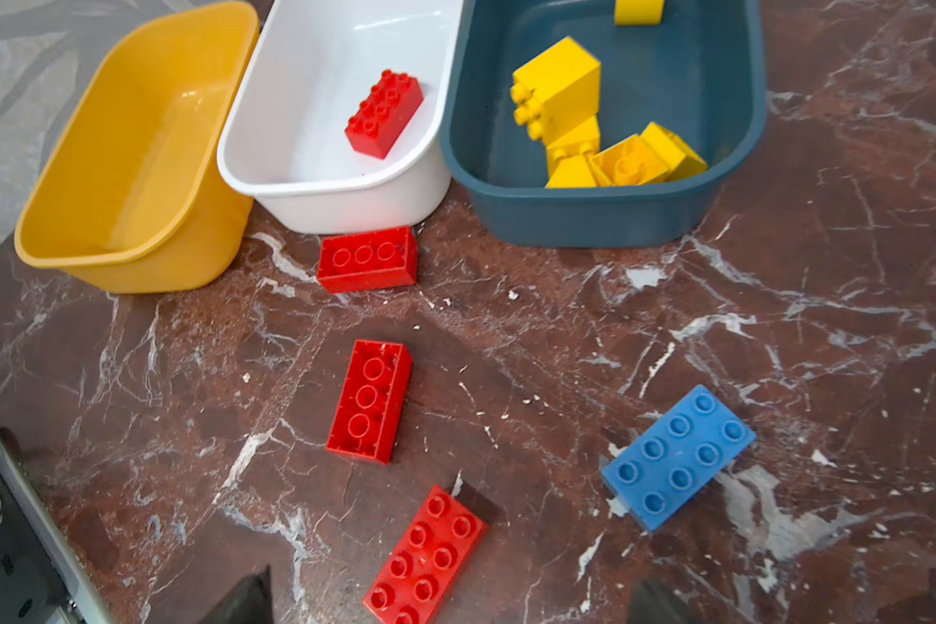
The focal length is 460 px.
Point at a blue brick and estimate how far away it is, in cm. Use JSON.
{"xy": [697, 438], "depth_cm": 21.4}
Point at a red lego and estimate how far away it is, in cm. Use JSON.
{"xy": [417, 576], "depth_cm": 22.3}
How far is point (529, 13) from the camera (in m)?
0.371
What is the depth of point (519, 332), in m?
0.279
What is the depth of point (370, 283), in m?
0.308
